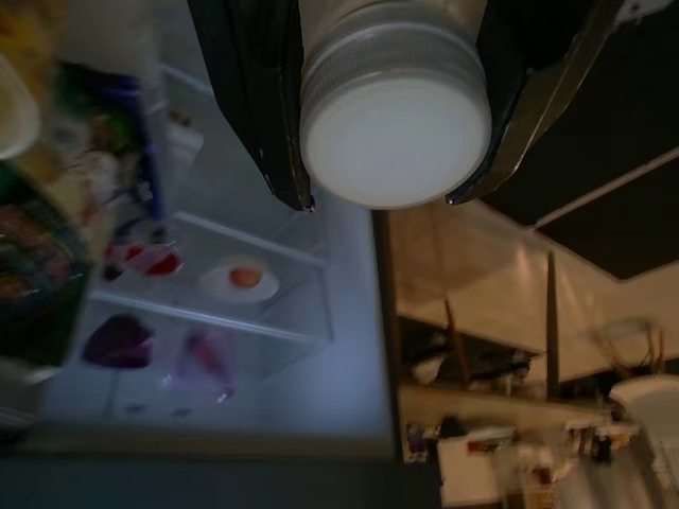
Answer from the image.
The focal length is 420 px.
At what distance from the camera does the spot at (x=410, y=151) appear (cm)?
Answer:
7.4
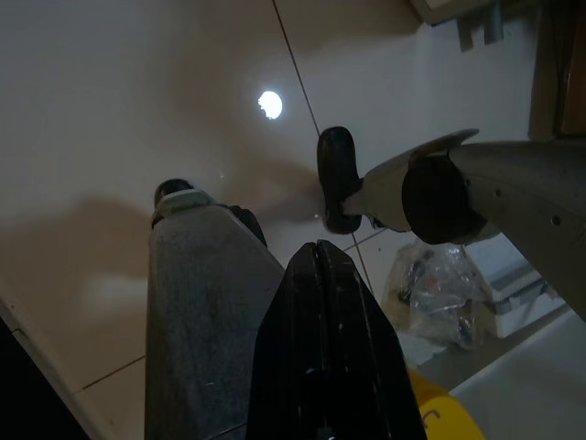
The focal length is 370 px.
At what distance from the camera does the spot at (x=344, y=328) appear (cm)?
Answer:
7.0
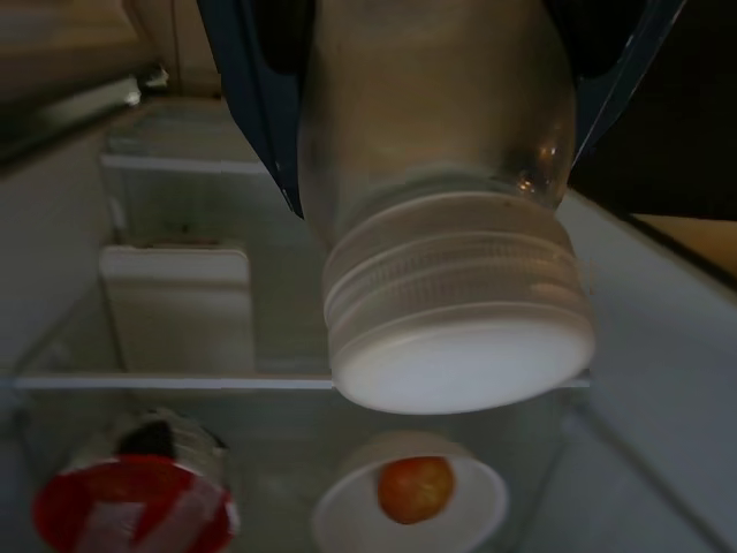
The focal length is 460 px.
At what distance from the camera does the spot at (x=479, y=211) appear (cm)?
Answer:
6.1
